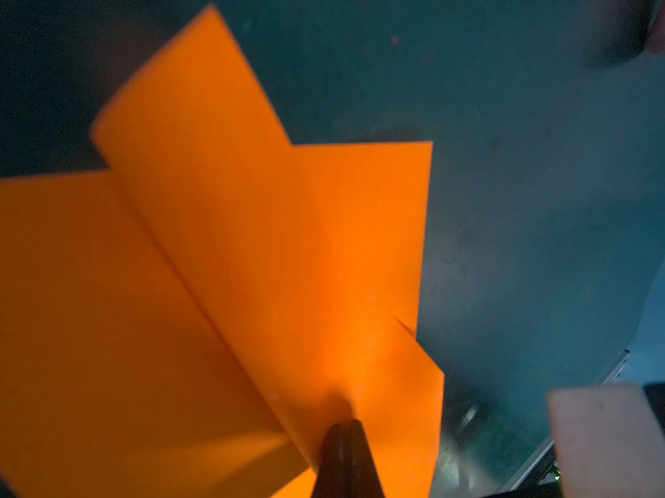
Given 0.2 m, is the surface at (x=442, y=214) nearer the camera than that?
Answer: yes
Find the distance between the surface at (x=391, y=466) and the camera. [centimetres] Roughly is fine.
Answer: Maybe 11 cm.
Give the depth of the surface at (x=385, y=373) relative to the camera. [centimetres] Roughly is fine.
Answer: Around 10 cm.
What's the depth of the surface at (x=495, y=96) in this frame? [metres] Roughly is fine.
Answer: It's about 0.09 m away.
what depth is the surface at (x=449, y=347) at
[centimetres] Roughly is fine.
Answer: The depth is 11 cm.
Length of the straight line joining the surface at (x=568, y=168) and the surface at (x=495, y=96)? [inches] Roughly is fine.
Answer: Estimated: 3 in.
